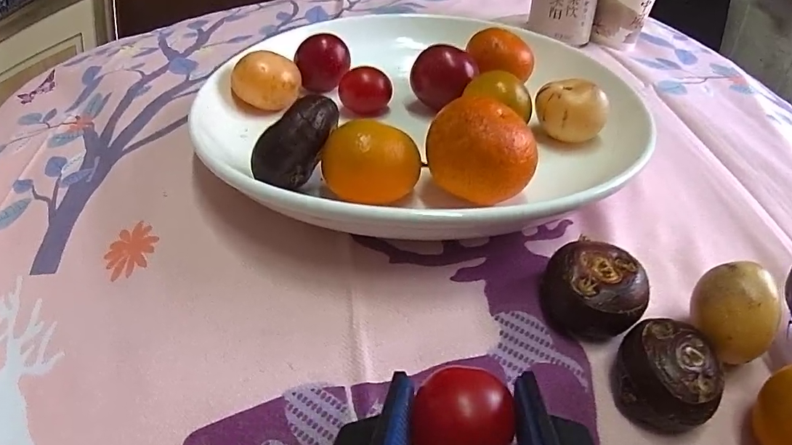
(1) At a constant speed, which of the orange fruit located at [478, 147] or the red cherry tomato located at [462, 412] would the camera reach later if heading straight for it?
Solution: the orange fruit
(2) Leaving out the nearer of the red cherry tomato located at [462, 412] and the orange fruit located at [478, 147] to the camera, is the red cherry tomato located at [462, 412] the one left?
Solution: no
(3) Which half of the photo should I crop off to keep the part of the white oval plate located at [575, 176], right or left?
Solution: left
